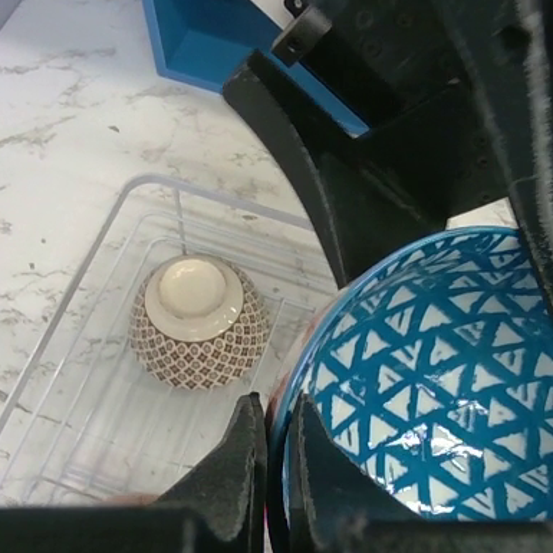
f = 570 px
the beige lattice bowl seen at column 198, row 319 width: 10 centimeters
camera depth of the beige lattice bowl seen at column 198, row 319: 41 centimeters
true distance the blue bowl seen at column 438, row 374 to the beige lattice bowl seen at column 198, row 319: 25 centimeters
